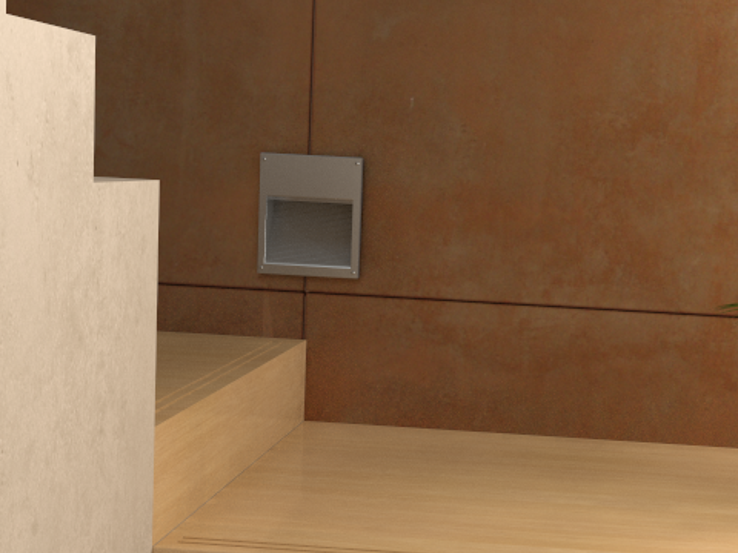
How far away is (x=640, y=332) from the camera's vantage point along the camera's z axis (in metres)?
2.88

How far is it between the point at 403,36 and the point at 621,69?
47 cm

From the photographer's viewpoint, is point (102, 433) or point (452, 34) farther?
point (452, 34)

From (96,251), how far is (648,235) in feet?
4.71

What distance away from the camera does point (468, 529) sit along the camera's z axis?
2.18m

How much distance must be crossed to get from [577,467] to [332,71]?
995 millimetres

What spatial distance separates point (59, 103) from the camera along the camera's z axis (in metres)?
1.64

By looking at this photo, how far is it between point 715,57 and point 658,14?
0.49 feet

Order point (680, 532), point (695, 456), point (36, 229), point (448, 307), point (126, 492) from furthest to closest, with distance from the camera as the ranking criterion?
point (448, 307) → point (695, 456) → point (680, 532) → point (126, 492) → point (36, 229)

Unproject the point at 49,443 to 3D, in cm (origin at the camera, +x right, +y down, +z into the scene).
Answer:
(-37, 20, 166)

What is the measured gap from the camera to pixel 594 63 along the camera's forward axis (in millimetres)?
2852

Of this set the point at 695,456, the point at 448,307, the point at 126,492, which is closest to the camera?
the point at 126,492

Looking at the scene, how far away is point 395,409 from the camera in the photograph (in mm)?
2989

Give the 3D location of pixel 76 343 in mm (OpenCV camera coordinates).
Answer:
(-357, 83, 1722)

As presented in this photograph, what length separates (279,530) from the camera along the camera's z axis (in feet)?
7.05

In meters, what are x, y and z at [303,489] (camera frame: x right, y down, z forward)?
(-0.11, 0.37, 2.42)

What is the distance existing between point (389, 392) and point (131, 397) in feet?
3.70

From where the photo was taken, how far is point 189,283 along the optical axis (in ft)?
9.99

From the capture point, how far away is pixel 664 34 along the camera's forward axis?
282cm

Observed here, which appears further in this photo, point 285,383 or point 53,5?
point 53,5

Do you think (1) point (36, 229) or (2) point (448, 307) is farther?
(2) point (448, 307)

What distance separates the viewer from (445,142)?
2920mm

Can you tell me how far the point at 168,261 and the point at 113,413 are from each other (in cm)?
122
